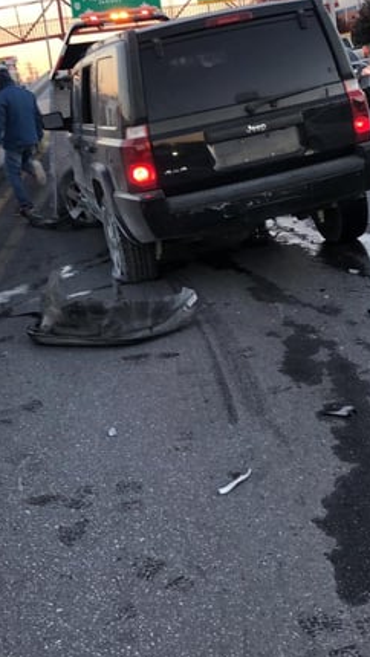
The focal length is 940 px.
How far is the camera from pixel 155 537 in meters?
3.48

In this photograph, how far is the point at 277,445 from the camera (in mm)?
4116

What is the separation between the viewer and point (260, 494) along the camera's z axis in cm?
371

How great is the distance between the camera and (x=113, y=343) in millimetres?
5779

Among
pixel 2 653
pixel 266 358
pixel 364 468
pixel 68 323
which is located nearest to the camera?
pixel 2 653

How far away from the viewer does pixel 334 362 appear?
506 centimetres

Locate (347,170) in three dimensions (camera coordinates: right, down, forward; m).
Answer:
(1.18, -1.14, 6.74)

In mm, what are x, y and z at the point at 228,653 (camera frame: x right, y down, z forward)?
(125, 936, 2810)

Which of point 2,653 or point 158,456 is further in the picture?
point 158,456

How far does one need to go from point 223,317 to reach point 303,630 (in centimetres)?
341

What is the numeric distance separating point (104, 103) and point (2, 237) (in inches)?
150

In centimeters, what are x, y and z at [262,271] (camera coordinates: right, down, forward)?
(60, -45, 732)

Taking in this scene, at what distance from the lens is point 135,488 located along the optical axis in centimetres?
387

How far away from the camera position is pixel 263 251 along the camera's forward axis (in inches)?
314

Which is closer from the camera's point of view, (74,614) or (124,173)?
(74,614)

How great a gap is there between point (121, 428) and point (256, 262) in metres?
3.42

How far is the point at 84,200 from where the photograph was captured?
9.14 m

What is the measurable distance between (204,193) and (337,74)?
1334 mm

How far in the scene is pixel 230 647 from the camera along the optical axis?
2.83 metres

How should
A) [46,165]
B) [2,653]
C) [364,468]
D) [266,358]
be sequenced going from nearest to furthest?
[2,653], [364,468], [266,358], [46,165]

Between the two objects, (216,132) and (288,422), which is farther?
(216,132)

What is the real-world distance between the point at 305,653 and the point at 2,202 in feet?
40.1

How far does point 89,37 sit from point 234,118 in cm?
830
